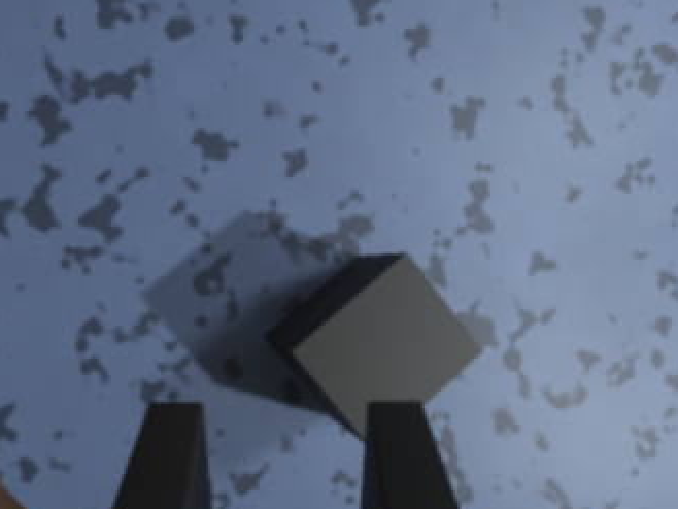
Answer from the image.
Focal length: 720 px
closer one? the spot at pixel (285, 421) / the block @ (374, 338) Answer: block @ (374, 338)
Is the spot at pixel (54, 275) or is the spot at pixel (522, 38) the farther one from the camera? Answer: spot at pixel (522, 38)
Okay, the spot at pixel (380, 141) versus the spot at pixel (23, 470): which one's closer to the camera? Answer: spot at pixel (23, 470)
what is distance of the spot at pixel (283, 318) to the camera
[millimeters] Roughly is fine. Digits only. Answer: 206
